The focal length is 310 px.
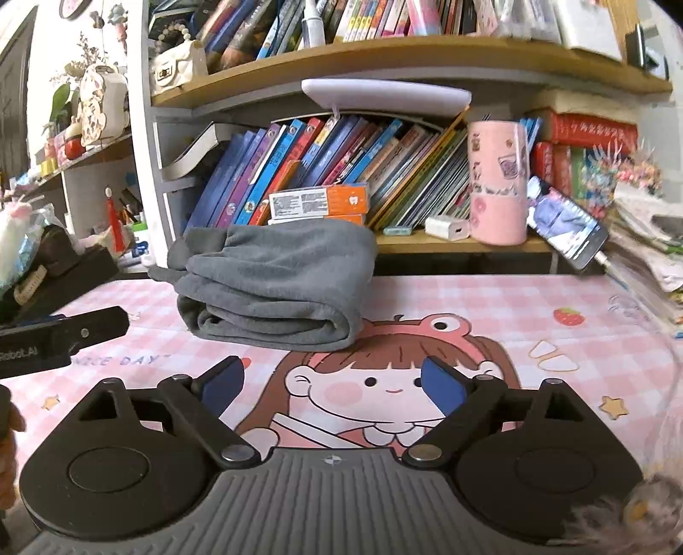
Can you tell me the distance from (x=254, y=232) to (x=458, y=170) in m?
0.313

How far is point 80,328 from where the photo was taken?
13.3 centimetres

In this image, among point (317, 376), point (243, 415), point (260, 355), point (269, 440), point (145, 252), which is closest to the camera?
point (269, 440)

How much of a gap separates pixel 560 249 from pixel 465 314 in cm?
19.4

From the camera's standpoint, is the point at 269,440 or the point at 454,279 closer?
the point at 269,440

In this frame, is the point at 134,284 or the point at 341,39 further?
the point at 134,284

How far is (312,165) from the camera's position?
49.0 centimetres

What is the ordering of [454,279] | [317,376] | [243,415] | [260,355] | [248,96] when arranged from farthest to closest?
[248,96] > [454,279] > [260,355] > [317,376] > [243,415]

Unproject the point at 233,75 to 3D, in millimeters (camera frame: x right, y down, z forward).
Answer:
(-144, -313, 388)

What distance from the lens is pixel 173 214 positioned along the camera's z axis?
0.550 metres

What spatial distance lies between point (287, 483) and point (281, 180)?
1.589 ft

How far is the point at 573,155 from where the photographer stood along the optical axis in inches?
16.42

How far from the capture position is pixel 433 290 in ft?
1.219

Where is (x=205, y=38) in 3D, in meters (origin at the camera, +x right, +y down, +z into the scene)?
(-0.221, -0.438, 0.409)

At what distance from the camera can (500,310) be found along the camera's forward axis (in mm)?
305

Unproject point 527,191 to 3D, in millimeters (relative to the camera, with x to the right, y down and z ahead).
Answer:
(268, -125, 359)

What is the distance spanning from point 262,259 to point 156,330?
6.68 inches

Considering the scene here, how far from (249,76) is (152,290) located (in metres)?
0.385

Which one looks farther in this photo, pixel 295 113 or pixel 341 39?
pixel 295 113

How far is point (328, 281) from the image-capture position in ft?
0.907

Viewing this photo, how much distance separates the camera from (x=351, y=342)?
0.864 feet

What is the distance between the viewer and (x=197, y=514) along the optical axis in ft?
0.123

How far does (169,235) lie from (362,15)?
0.500 metres
